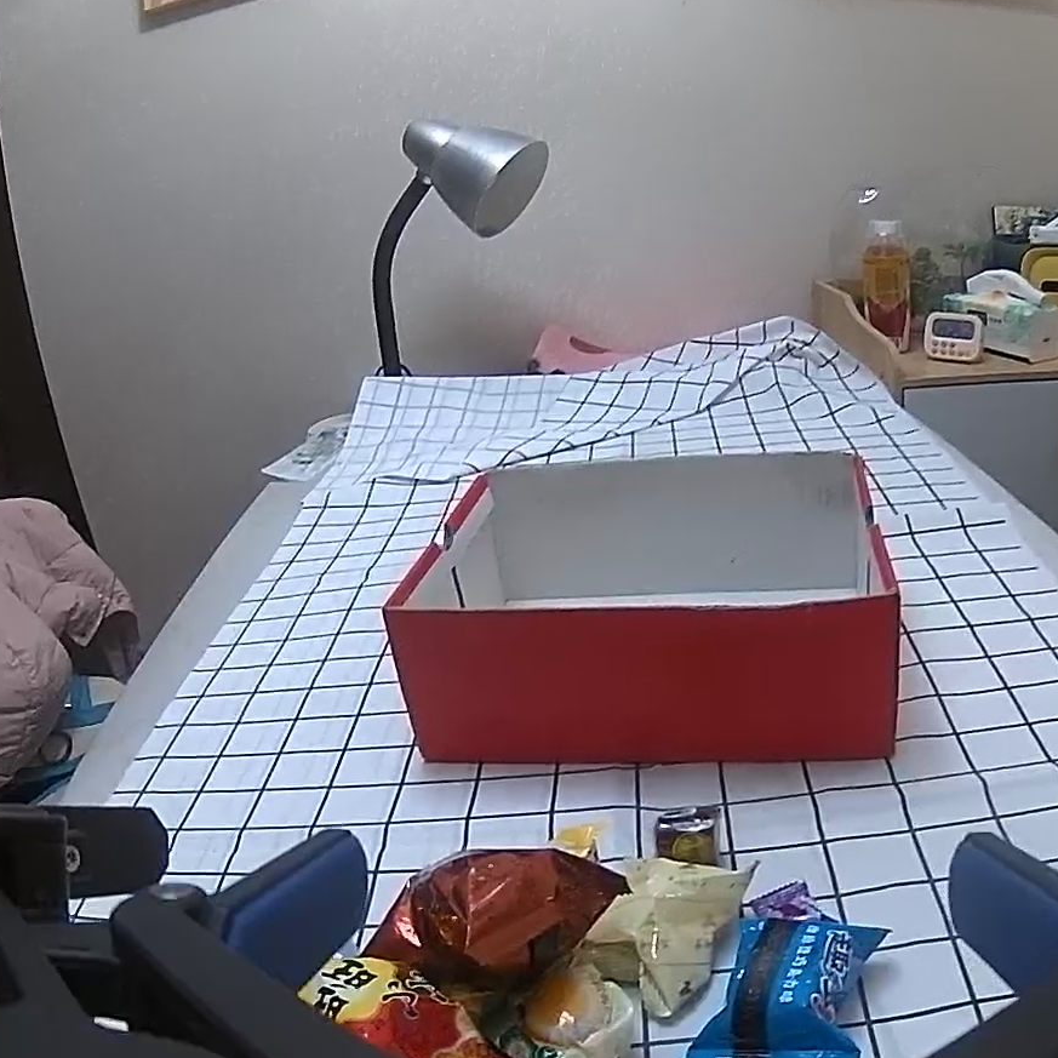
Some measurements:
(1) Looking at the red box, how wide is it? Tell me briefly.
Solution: About 0.279 m across.
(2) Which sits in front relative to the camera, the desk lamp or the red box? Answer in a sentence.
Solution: The red box is closest.
